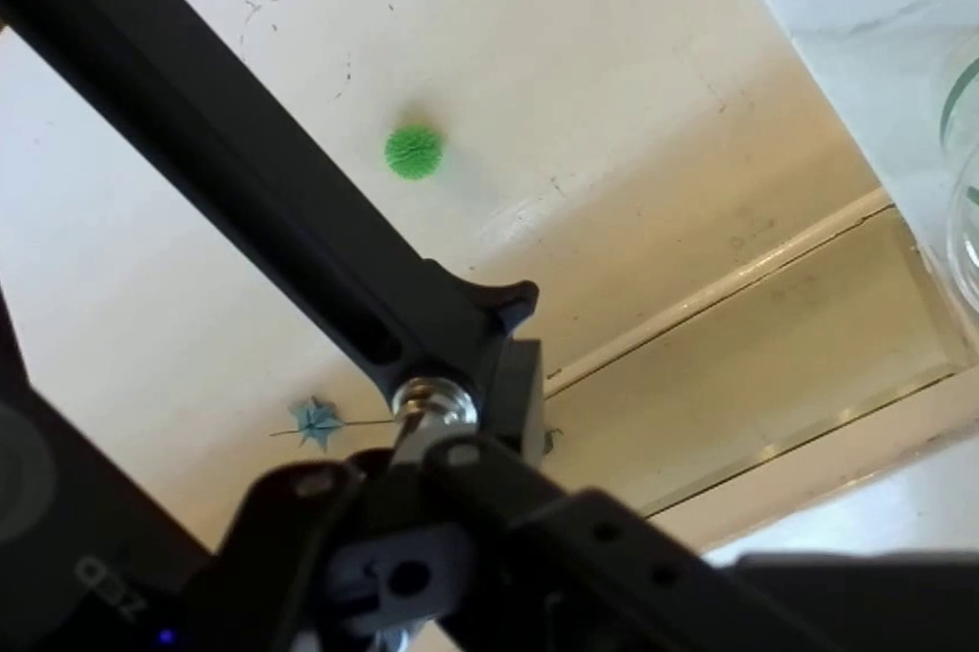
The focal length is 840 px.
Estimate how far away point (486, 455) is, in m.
0.115
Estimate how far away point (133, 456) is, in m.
0.799
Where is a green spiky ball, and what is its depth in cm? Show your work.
Location: (414, 153)
Endpoints: (384, 153), (442, 153)
Apparent span = 442 − 384 = 58 px
Real span ≈ 4.3 cm
Distance = focal length × real span ÷ apparent span = 840 × 4.3 ÷ 58 = 62.3 cm
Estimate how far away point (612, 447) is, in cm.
72.1
